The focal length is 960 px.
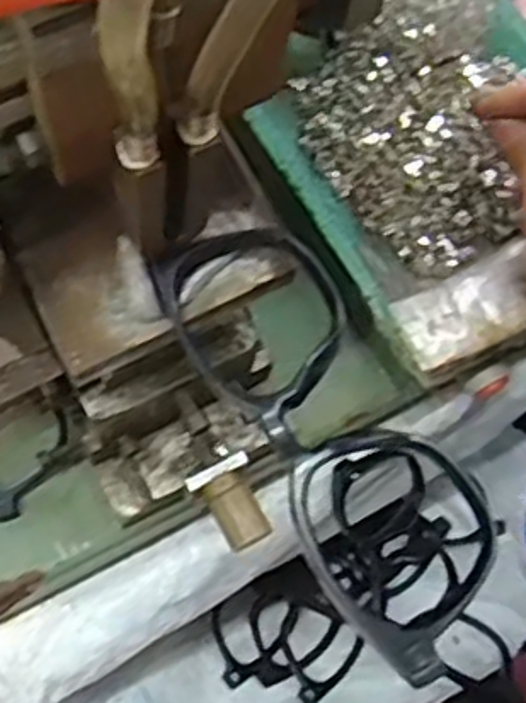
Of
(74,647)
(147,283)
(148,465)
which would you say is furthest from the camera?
(74,647)

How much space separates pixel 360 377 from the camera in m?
0.445

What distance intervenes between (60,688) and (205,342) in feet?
0.602

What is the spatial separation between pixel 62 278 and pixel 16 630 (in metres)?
0.206

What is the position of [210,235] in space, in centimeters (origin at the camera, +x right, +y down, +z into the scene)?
(-1.6, -3.6, 29.4)

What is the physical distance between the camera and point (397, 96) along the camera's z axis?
17.80 inches

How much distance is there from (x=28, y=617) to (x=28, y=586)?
0.139 feet

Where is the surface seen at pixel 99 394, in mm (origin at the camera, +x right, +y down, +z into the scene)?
(-59, 15, 345)

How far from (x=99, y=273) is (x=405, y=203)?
19.6cm

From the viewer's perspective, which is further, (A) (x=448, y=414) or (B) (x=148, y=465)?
(A) (x=448, y=414)

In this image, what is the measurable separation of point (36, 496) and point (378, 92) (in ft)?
0.788

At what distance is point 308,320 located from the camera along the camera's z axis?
45.2 centimetres

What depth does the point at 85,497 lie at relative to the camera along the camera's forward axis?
40.7 centimetres

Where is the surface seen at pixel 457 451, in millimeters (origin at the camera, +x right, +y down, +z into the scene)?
(105, 54, 552)

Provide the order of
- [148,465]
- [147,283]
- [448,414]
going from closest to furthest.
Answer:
[147,283], [148,465], [448,414]

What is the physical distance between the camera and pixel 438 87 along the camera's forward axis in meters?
0.458

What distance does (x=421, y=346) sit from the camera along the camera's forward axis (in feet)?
1.359

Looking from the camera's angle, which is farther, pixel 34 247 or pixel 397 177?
pixel 397 177

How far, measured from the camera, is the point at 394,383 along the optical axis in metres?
0.442

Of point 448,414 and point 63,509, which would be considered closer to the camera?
point 63,509

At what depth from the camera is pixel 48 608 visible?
43.6 cm

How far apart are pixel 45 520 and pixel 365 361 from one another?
0.520ft

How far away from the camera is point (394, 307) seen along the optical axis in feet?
1.381
